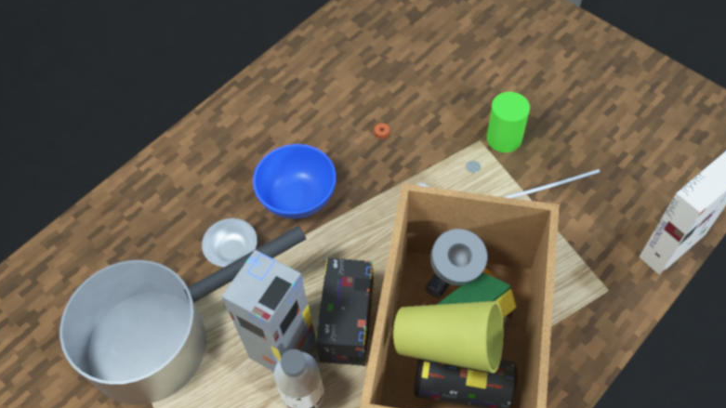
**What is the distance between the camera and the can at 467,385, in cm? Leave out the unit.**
97

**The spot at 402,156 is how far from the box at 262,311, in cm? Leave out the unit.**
44

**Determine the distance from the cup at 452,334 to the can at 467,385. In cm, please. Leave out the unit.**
11

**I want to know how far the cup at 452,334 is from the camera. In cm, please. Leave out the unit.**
89

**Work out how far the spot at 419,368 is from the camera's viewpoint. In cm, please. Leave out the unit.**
97

